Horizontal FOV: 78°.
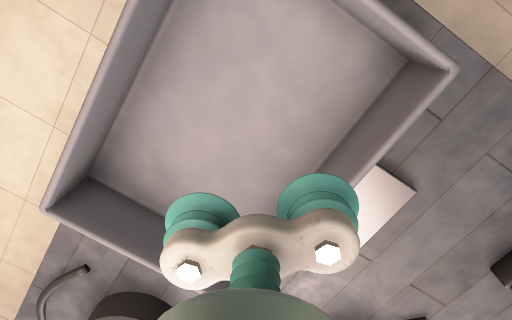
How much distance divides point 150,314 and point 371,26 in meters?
0.525

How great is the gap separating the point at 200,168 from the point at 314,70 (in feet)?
0.647

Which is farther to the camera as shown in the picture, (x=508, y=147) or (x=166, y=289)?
(x=166, y=289)

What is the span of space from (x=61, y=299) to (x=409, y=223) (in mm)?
600

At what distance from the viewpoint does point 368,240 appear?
0.465 meters

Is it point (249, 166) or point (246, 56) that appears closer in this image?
point (246, 56)

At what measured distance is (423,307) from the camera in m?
0.531

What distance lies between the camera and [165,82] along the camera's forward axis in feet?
1.286

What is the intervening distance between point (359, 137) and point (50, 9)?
116.5 cm

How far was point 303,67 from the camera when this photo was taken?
0.377 meters

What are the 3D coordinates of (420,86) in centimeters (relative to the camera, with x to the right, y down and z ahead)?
(16.2, -7.2, 31.2)

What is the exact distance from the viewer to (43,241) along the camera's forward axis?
146.5cm

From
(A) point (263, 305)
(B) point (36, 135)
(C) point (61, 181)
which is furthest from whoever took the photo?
(B) point (36, 135)

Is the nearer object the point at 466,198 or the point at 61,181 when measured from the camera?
the point at 61,181

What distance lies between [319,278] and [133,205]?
1.025 ft

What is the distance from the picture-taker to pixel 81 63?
112.9 centimetres

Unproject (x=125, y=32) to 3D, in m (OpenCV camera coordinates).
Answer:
(-0.118, -0.115, 0.286)

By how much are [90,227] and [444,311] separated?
0.563 meters

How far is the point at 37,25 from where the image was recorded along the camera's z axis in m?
1.084

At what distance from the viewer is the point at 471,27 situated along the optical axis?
102.2cm

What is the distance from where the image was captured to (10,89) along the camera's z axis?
1.180 metres

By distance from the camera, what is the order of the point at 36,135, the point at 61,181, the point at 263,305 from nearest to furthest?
the point at 263,305
the point at 61,181
the point at 36,135

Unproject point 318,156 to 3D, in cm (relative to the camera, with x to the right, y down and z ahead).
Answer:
(8.3, -0.5, 42.2)
